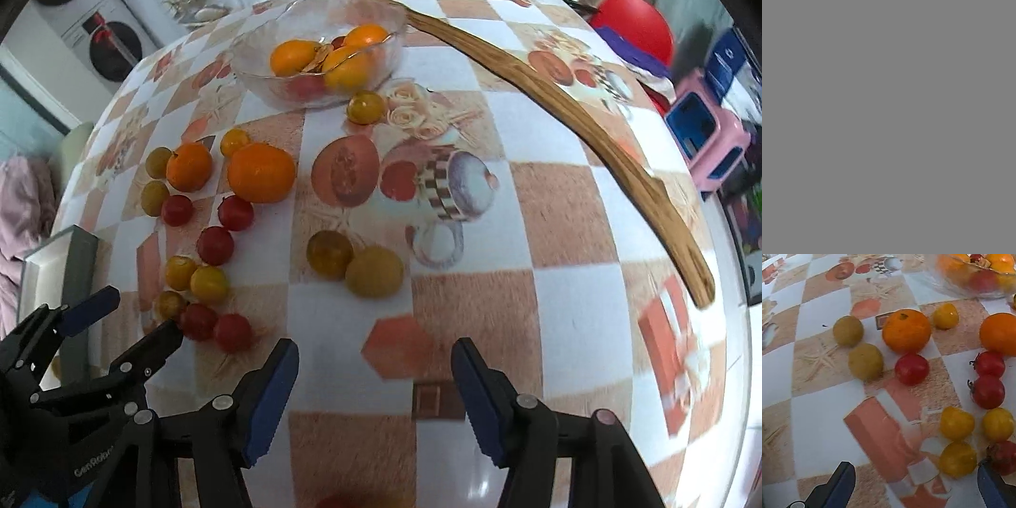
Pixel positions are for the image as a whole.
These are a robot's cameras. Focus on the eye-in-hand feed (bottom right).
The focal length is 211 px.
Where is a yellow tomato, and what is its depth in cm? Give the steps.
Pixel: (957, 459)
Opposite edges: (947, 475), (969, 444)
Apparent size = sqrt((969 - 947)**2 + (475 - 444)**2) = 38 px
Actual size ~ 2.2 cm
Distance from the camera = focal length * actual size / apparent size = 211 * 2.2 / 38 = 12.2 cm
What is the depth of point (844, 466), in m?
0.10
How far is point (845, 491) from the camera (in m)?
0.10
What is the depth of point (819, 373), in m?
0.16
